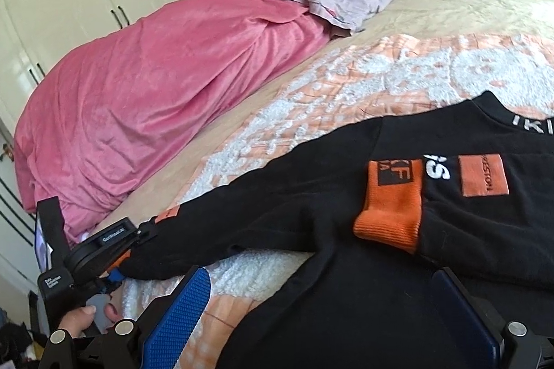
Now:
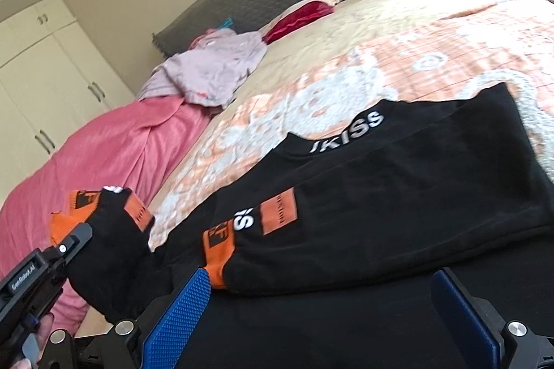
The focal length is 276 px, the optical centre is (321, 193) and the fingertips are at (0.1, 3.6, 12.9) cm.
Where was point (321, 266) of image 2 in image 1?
[552, 262]
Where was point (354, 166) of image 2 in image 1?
out of view
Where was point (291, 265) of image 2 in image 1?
[520, 249]
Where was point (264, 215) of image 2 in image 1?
[463, 172]
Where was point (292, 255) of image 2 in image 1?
[515, 236]
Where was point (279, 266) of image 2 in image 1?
[503, 244]
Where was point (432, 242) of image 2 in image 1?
out of view
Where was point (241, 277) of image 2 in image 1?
[451, 243]
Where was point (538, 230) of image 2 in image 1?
out of view
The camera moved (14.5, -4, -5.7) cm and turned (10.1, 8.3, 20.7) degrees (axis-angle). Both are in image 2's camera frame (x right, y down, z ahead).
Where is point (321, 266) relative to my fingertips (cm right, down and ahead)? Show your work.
Match in image 1: (552, 262)
Lens distortion: too large to triangulate
Depth by eye ~ 20.7 cm
Right of the camera = (x - centre x) * depth / focal length = (321 - 321) * 20.7 / 276 = 0.0 cm
Down from the camera = (y - centre y) * depth / focal length = (266 - 193) * 20.7 / 276 = 5.5 cm
From the fingertips = (right, down, depth) - fingertips = (0.0, 5.5, 20.7) - (0.1, 3.6, 12.9) = (-0.1, 1.9, 7.8) cm
Between the fingers? no
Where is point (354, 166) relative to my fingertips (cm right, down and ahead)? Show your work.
Match in image 1: out of view, so can't triangulate
Depth by eye ~ 27.1 cm
Right of the camera = (x - centre x) * depth / focal length = (354 - 321) * 27.1 / 276 = 3.2 cm
Down from the camera = (y - centre y) * depth / focal length = (166 - 193) * 27.1 / 276 = -2.7 cm
From the fingertips = (right, down, depth) - fingertips = (3.2, -2.7, 27.1) - (0.1, 3.6, 12.9) = (3.1, -6.3, 14.2) cm
Between the fingers? no
